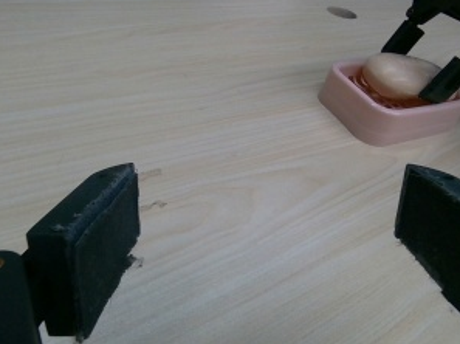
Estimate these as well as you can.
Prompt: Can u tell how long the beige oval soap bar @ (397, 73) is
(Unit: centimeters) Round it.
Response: Roughly 6 cm

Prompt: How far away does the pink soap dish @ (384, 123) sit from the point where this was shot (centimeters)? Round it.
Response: Roughly 27 cm

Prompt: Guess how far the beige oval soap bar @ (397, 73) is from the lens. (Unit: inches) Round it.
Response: Roughly 11 in

